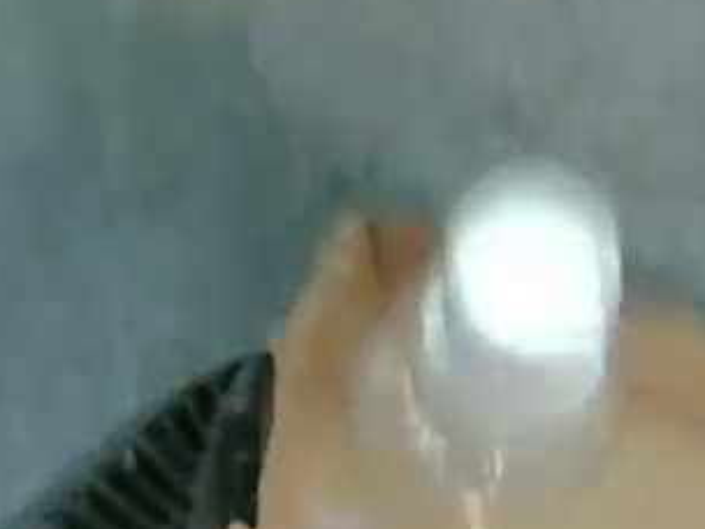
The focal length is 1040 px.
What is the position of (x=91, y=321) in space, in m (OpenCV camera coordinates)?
(-0.062, 0.013, 0.252)

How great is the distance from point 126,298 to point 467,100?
0.10 m

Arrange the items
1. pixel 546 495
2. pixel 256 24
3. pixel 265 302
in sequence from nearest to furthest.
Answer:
pixel 546 495
pixel 265 302
pixel 256 24

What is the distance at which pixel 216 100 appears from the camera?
0.27m

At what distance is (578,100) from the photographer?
26.6cm

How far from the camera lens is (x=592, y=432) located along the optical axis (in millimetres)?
232

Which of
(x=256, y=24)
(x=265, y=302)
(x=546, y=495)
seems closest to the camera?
(x=546, y=495)

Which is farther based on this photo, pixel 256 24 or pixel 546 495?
pixel 256 24

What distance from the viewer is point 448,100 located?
0.27m

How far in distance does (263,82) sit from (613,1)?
0.317 ft

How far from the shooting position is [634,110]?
0.26 m

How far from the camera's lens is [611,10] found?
275 millimetres

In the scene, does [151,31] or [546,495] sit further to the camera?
[151,31]

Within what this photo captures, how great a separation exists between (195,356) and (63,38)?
9.8cm

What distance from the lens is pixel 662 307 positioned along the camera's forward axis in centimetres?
24.4

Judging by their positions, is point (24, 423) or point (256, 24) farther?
point (256, 24)

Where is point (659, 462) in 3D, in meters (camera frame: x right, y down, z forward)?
(0.067, 0.043, 0.229)

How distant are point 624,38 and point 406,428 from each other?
119 mm

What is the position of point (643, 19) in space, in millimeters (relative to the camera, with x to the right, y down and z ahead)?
(78, -65, 273)

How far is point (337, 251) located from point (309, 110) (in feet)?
0.21

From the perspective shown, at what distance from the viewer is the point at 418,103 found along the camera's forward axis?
0.880ft

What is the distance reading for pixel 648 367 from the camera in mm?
225

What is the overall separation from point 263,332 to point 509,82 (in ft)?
0.30
